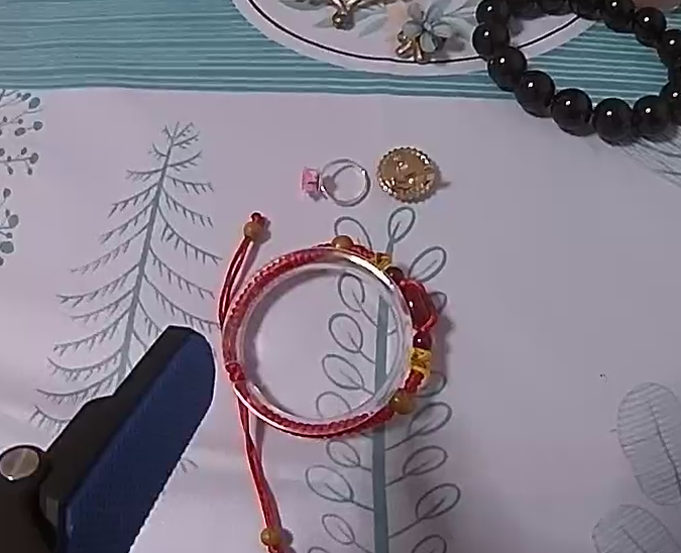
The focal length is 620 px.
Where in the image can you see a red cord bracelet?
(334, 347)

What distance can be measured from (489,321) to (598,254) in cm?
4.3

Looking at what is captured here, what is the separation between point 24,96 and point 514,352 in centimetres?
23.5

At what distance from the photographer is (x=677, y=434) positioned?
16.2cm

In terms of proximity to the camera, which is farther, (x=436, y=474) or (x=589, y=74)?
(x=589, y=74)

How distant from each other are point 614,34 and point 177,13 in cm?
19.9

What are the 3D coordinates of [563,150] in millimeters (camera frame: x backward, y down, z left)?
(-208, -44, -79)

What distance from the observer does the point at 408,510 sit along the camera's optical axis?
0.167 metres

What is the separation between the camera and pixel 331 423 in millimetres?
175

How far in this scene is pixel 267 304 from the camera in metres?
0.198

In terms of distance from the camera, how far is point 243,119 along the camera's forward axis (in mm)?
231

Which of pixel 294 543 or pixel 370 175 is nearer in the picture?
pixel 294 543

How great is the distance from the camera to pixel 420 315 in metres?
0.182

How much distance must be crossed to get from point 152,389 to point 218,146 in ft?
0.473

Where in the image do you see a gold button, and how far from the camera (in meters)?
(407, 173), 0.208 meters

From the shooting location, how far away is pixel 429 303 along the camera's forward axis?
0.186 metres

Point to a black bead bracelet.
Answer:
[591, 60]

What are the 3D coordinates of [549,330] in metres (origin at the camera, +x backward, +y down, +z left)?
(-0.182, 0.018, -0.063)

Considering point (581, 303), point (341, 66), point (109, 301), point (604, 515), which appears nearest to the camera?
point (604, 515)

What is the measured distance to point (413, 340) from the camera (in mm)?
178
